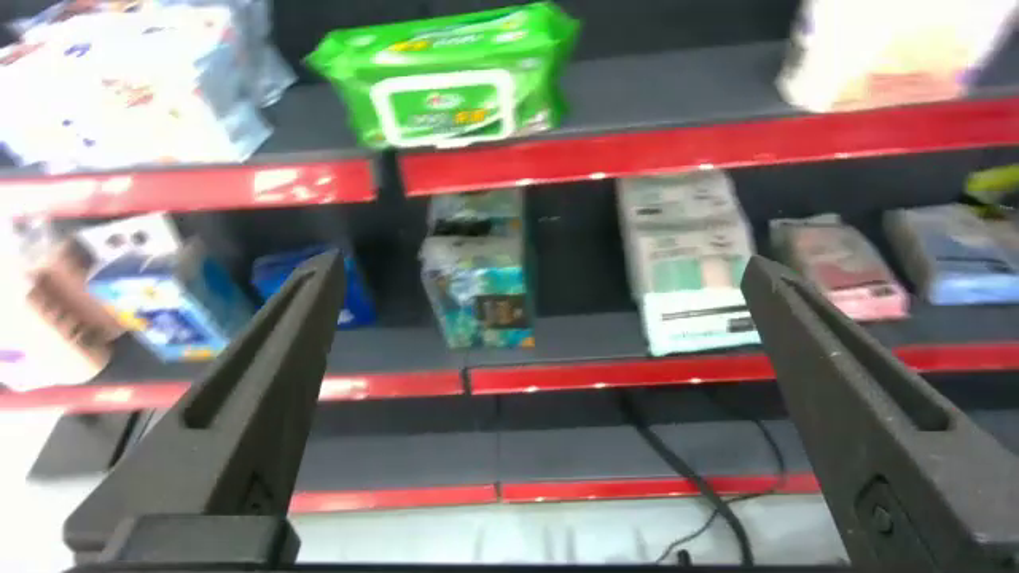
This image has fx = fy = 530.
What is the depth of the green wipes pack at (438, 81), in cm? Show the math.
True span ≈ 19.1 cm
Opposite edges: (340, 95), (564, 64)
Span in the image = √((564 − 340)² + (95 − 64)²) = 226 px
Distance = focal length × true span ÷ span in the image = 530 × 19.1 ÷ 226 = 44.8 cm
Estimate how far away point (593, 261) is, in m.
0.92
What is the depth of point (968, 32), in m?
0.41
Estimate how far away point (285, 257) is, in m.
0.78
